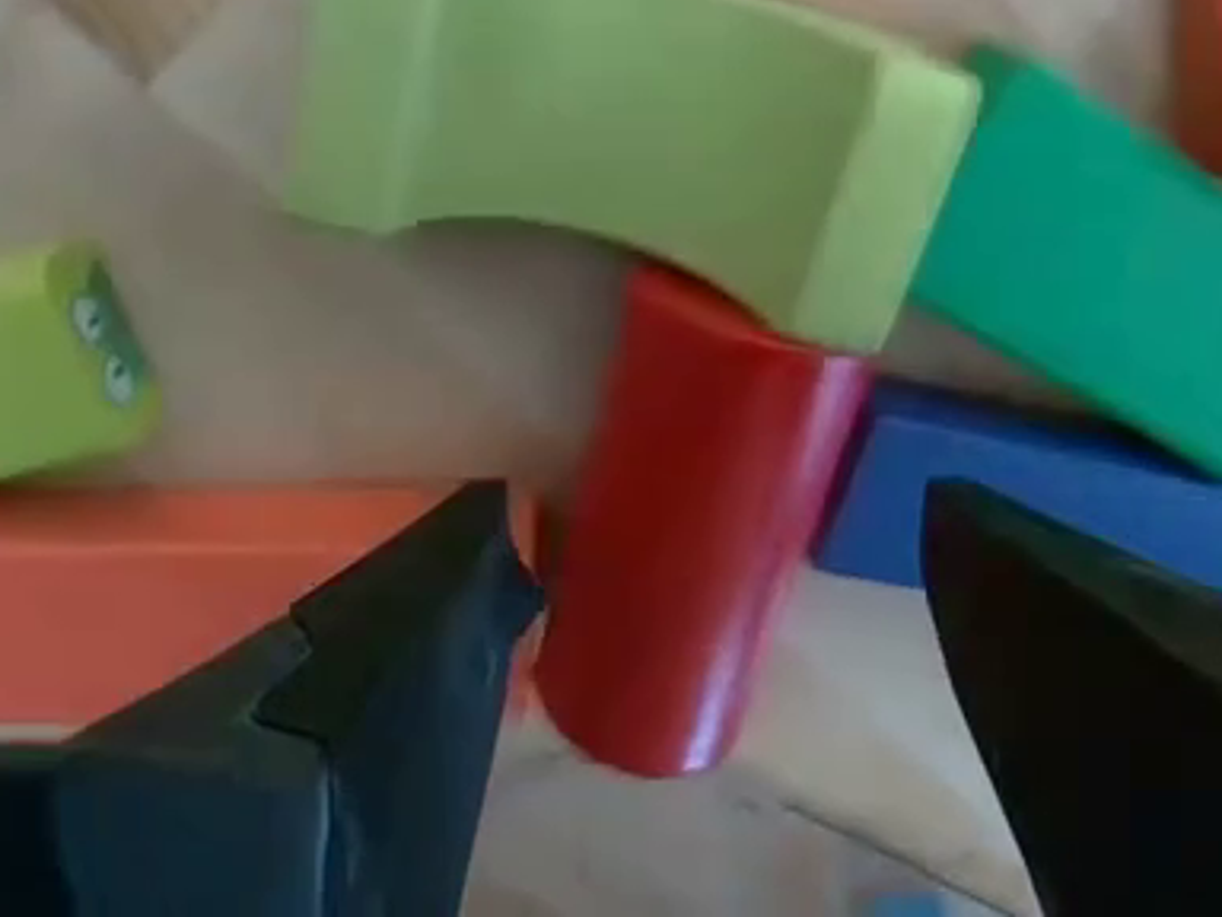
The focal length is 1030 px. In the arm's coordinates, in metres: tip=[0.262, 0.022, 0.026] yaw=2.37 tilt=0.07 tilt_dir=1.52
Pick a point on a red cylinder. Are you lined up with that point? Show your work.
Red cylinder: pixel (695, 514)
Going straight down, the gripper lands at: (731, 500)
Gap right in the picture ≈ -0.004 m
Gap up in the picture ≈ -0.003 m
Picture right, in the arm's axes = (cos(yaw), sin(yaw)) = (cos(2.37), sin(2.37)) = (-0.717, 0.697)
Picture up, in the arm's axes = (-sin(yaw), cos(yaw)) = (-0.697, -0.717)
Move = gap right × picture right + gap up × picture up = -0.004 × (-0.717, 0.697) + (-0.003) × (-0.697, -0.717) = (0.005, -0.001) m
Target = tip + move = (0.262, 0.022) + (0.005, -0.001) = (0.267, 0.021) m
Distance to move = √(0.005² + (-0.001)²) = 0.005 m
Lined up (within 0.02 m)? 0.005 < 0.02, so yes
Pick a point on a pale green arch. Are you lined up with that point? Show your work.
Pale green arch: pixel (606, 106)
Going straight down, the gripper lands at: (731, 500)
Gap right in the picture ≈ -0.014 m
Gap up in the picture ≈ 0.043 m
Picture right, in the arm's axes = (cos(yaw), sin(yaw)) = (cos(2.37), sin(2.37)) = (-0.717, 0.697)
Picture up, in the arm's axes = (-sin(yaw), cos(yaw)) = (-0.697, -0.717)
Move = gap right × picture right + gap up × picture up = -0.014 × (-0.717, 0.697) + 0.043 × (-0.697, -0.717) = (-0.020, -0.041) m
Target = tip + move = (0.262, 0.022) + (-0.020, -0.041) = (0.242, -0.019) m
Distance to move = √((-0.020)² + (-0.041)²) = 0.046 m
Lined up (within 0.02 m)? 0.046 ≥ 0.02, so no
